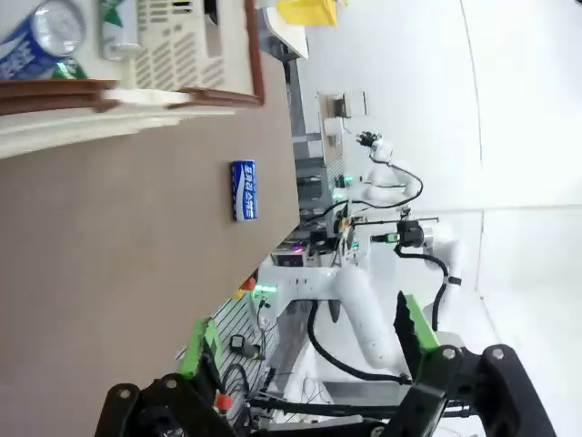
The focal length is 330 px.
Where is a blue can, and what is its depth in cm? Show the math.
Location: (243, 170)
Endpoints: (244, 160), (244, 220)
Apparent size = 220 − 160 = 60 px
Physical size ≈ 13.0 cm
Depth = focal length × physical size ÷ apparent size = 330 × 13.0 ÷ 60 = 71.5 cm
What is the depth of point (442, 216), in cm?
386.4
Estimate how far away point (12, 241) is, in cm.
24.3
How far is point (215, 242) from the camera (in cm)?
64.5
